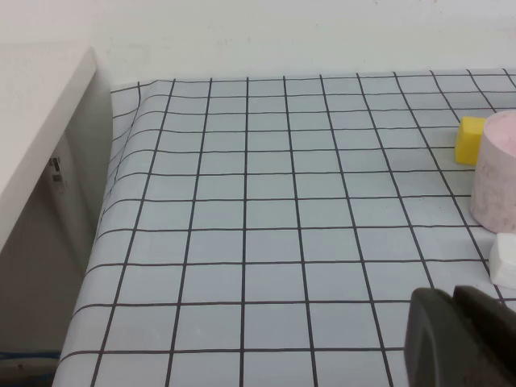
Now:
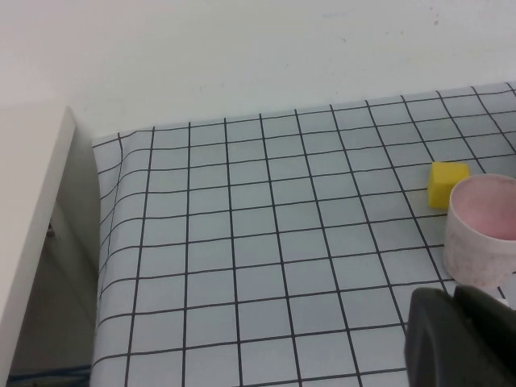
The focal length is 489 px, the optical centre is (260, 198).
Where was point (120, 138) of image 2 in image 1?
[140, 86]
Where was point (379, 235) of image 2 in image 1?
[401, 182]
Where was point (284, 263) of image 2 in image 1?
[299, 199]
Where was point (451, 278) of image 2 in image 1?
[477, 224]
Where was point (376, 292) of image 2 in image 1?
[396, 231]
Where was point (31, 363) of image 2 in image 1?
[19, 338]
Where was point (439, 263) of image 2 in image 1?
[465, 210]
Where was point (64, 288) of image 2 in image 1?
[64, 252]
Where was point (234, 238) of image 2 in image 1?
[248, 175]
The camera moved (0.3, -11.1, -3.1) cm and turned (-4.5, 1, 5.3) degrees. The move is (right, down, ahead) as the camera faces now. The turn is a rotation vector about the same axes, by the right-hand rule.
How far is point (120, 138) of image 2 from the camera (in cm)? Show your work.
In image 1: (140, 86)
Lens distortion: small
Corrected for the turn = (140, 86) rotated by (4.5, -1, -5.3) degrees = (116, 57)
Shift in y = 57 - 138 = -81 px
Pixels from centre = 57 - 198 = -141 px
Depth = (focal length · move down - pixels from centre · move ahead) / shift = (489 · (-11.1) - (-141) · (-3.1)) / (-81) = (-5427.9 - 437.1) / (-81) = -5865 / (-81) = 72.4 cm
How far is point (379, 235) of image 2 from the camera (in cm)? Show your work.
In image 1: (401, 182)
Lens distortion: small
Corrected for the turn = (401, 182) rotated by (4.5, -1, -5.3) degrees = (389, 131)
Shift in y = 131 - 235 = -104 px
Pixels from centre = 131 - 198 = -67 px
Depth = (focal length · move down - pixels from centre · move ahead) / shift = (489 · (-11.1) - (-67) · (-3.1)) / (-104) = (-5427.9 - 207.7) / (-104) = -5635.6 / (-104) = 54.2 cm
